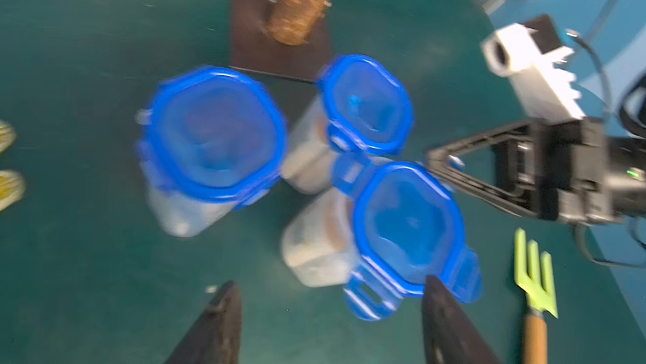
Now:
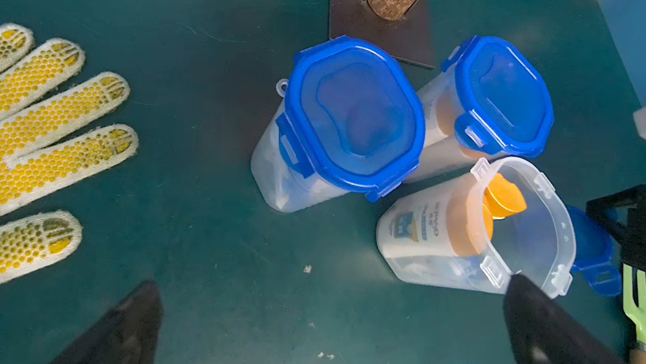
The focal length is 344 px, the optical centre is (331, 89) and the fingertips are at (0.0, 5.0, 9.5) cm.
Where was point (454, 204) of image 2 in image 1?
[330, 205]
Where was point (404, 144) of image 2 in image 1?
[265, 156]
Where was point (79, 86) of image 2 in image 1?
out of view
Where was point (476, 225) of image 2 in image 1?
[345, 221]
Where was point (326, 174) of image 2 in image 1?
[185, 191]
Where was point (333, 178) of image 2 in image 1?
[193, 194]
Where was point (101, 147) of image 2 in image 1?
out of view
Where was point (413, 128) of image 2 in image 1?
[275, 141]
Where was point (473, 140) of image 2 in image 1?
[339, 146]
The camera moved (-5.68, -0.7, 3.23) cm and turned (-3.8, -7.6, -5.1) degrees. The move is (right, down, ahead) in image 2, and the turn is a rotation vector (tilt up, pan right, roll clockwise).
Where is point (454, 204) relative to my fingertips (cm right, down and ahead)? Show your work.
Same point in image 1: (330, 205)
Lens distortion: small
Without the rotation = (330, 205) rotated by (3.8, 7.6, 5.1) degrees = (366, 182)
Disparity in x = 366 - 454 = -88 px
Pixels from centre = 366 - 331 = 35 px
Depth = (focal length × move right - pixels from centre × move ahead) / disparity = (344 × (-5.68) - 35 × 3.23) / (-88) = (-1953.92 - 113.05) / (-88) = -2066.97 / (-88) = 23.5 cm
Right of the camera ≈ 8.4 cm
Down from the camera ≈ 7.2 cm
Offset = (right, down, depth) - fingertips = (8.4, 7.2, 23.5) - (0.0, 5.0, 9.5) = (8.4, 2.2, 14.0) cm
Is that point where the fingertips would close? no
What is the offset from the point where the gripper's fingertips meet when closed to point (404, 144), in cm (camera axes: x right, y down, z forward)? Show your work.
Same point in image 1: (265, 156)
Lens distortion: small
Without the rotation = (265, 156) rotated by (3.8, 7.6, 5.1) degrees = (307, 128)
Disparity in x = 307 - 404 = -97 px
Pixels from centre = 307 - 331 = -24 px
Depth = (focal length × move right - pixels from centre × move ahead) / disparity = (344 × (-5.68) - (-24) × 3.23) / (-97) = (-1953.92 - (-77.52)) / (-97) = -1876.4 / (-97) = 19.3 cm
Right of the camera ≈ 4.1 cm
Down from the camera ≈ 2.9 cm
Offset = (right, down, depth) - fingertips = (4.1, 2.9, 19.3) - (0.0, 5.0, 9.5) = (4.1, -2.1, 9.8) cm
Is that point where the fingertips would close? no
